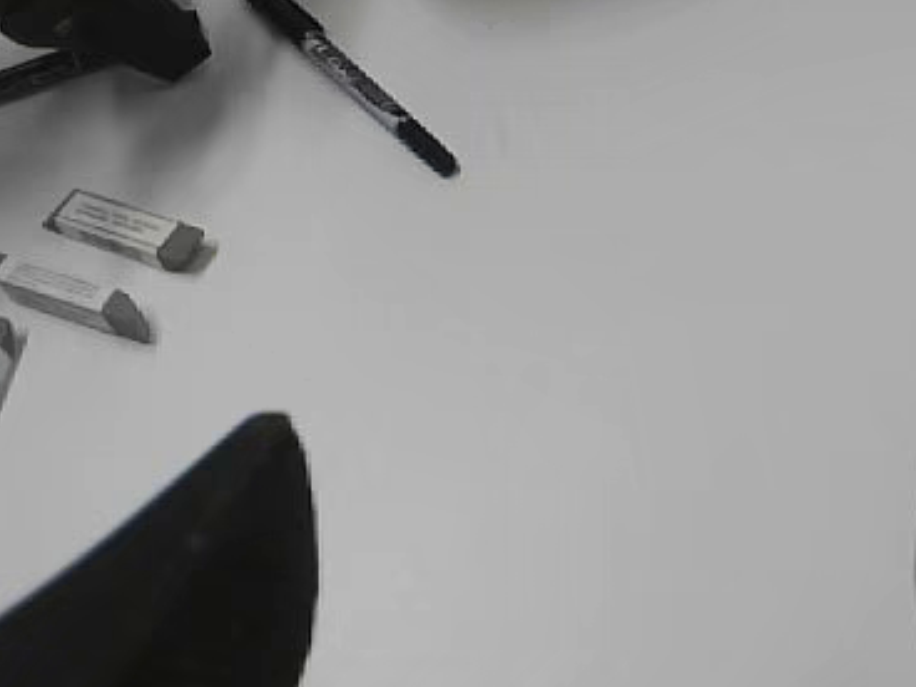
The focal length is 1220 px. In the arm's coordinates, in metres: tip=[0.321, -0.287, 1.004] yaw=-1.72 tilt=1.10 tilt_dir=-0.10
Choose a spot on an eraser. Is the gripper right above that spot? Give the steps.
Eraser: at (90, 217)
Where the gripper would land: below the image
Gap right in the image ~ -0.202 m
Gap up in the image ~ 0.227 m
Image right, in the arm's axes = (cos(yaw), sin(yaw)) = (cos(-1.72), sin(-1.72)) = (-0.149, -0.989)
Image up, in the arm's axes = (-sin(yaw), cos(yaw)) = (0.989, -0.149)
Move = gap right * image right + gap up * image up = -0.202 * (-0.149, -0.989) + 0.227 * (0.989, -0.149) = (0.255, 0.166) m
New position = tip + move = (0.321, -0.287) + (0.255, 0.166) = (0.576, -0.121) m
Length of the move = sqrt(0.255**2 + 0.166**2) = 0.304 m
Lined up (within 0.02 m)? 0.304 >= 0.02, so no
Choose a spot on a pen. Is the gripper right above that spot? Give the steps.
Pen: at (289, 18)
Where the gripper would land: below the image
Gap right in the image ~ -0.146 m
Gap up in the image ~ 0.327 m
Image right, in the arm's axes = (cos(yaw), sin(yaw)) = (cos(-1.72), sin(-1.72)) = (-0.149, -0.989)
Image up, in the arm's axes = (-sin(yaw), cos(yaw)) = (0.989, -0.149)
Move = gap right * image right + gap up * image up = -0.146 * (-0.149, -0.989) + 0.327 * (0.989, -0.149) = (0.345, 0.096) m
New position = tip + move = (0.321, -0.287) + (0.345, 0.096) = (0.666, -0.191) m
Length of the move = sqrt(0.345**2 + 0.096**2) = 0.358 m
Lined up (within 0.02 m)? 0.358 >= 0.02, so no
